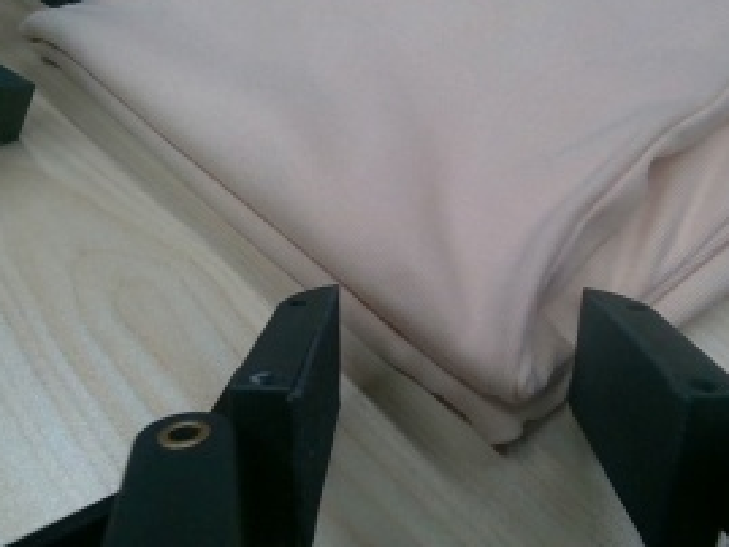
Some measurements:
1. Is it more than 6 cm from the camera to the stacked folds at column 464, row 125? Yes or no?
yes
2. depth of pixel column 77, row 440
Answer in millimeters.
110 mm
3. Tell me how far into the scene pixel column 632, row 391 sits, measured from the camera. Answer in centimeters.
7.4 cm
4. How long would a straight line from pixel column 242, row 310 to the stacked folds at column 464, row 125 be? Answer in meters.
0.059 m
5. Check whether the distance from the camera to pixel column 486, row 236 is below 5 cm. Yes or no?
no
